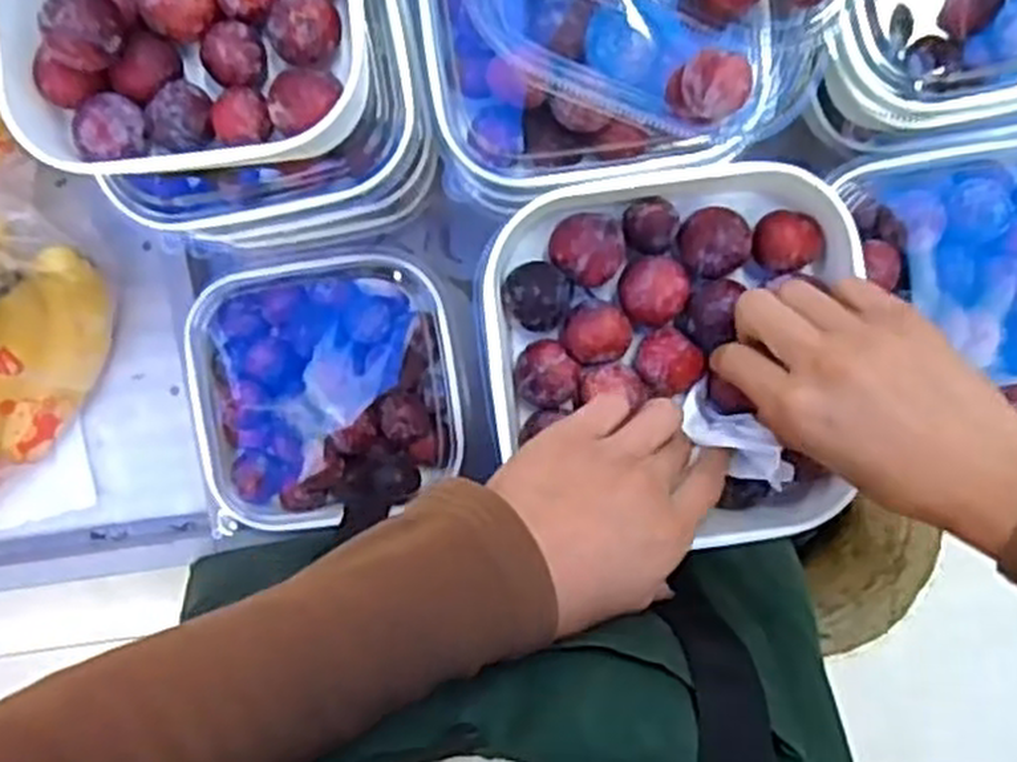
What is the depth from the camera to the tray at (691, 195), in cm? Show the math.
Edge pixels: (479, 270), (866, 273)
Actual size across the line of sight ≈ 18.0 cm
Size in the image = sqrt((866 - 479)^2 + (273 - 270)^2) = 387 px
Focal length ≈ 960 px
Depth = focal length * actual size / size in the image = 960 * 18.0 / 387 = 44.7 cm
